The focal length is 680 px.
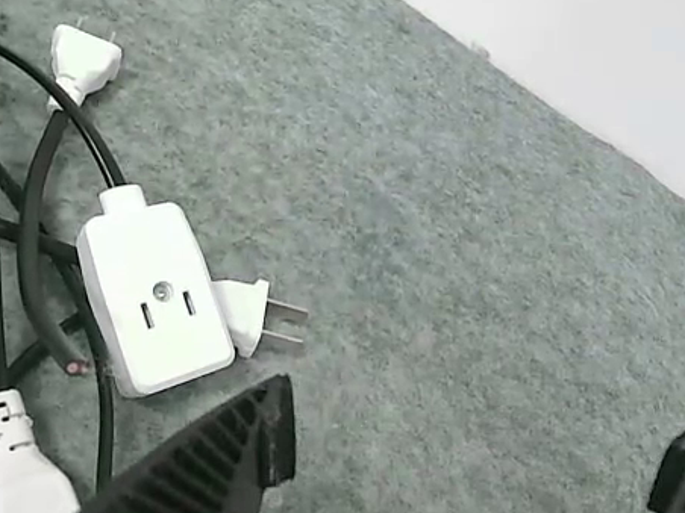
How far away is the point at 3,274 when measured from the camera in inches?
7.78

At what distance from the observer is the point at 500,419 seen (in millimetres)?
255

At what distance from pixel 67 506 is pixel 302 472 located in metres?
0.07

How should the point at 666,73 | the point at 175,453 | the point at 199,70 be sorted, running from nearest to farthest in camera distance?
the point at 175,453 → the point at 199,70 → the point at 666,73

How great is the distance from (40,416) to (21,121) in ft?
0.34

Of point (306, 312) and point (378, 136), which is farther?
point (378, 136)

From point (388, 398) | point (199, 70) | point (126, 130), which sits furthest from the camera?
point (199, 70)

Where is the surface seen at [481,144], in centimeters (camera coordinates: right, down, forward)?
(7.4, -6.0, 36.4)

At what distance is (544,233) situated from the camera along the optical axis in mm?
340

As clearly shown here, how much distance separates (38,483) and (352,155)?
19.7cm

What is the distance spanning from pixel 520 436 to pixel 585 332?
0.08m

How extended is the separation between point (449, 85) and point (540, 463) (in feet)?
0.73

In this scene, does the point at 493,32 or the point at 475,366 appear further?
the point at 493,32

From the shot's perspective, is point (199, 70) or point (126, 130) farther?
point (199, 70)

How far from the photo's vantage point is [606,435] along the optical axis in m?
0.28

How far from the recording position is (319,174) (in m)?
0.30

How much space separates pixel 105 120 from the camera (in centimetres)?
26.3

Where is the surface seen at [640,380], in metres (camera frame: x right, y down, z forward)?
(0.133, 0.056, 0.305)

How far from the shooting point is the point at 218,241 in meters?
0.25

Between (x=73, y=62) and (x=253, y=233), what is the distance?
0.299 feet

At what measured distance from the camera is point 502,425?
0.831ft

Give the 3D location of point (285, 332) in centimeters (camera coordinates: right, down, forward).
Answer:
(-1.9, 2.6, 23.2)

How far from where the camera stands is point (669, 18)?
1.269ft
